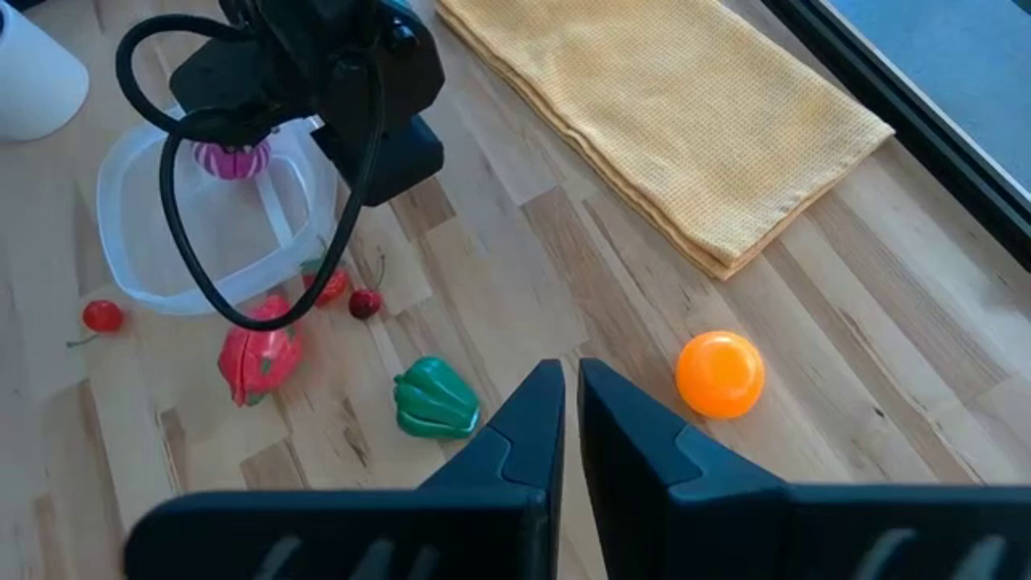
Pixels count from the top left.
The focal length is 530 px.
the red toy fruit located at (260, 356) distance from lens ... 354 millimetres
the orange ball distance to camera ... 332 millimetres
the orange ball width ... 53 millimetres
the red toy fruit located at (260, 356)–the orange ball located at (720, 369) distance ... 304 millimetres
